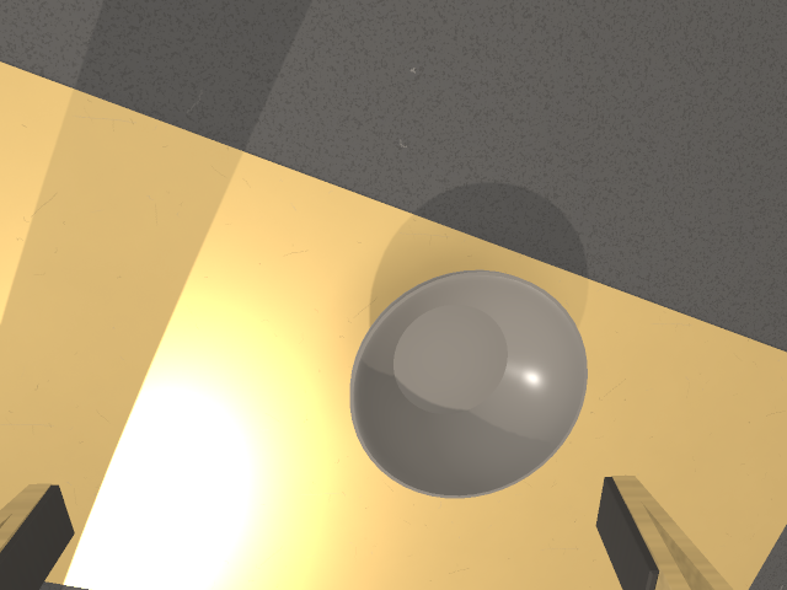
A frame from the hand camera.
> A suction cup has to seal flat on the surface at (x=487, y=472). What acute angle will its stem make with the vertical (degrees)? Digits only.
69
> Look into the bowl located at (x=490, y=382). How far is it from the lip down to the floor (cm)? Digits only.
4.4
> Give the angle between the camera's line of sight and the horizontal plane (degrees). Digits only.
72
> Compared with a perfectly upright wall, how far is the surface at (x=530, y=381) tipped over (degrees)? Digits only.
44
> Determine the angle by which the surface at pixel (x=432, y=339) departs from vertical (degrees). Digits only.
90
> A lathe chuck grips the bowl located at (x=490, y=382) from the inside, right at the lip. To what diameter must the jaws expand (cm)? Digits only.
13.1
